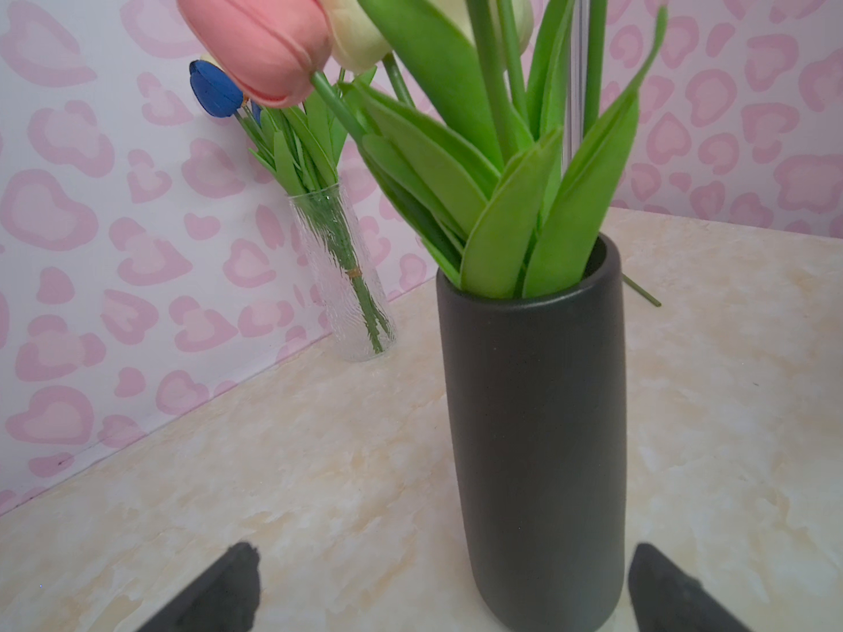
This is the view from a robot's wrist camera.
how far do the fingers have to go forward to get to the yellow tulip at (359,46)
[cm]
10.0 cm
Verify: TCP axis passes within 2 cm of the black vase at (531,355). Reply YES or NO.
NO
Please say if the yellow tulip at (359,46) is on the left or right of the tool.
left
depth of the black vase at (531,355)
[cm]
13.0 cm
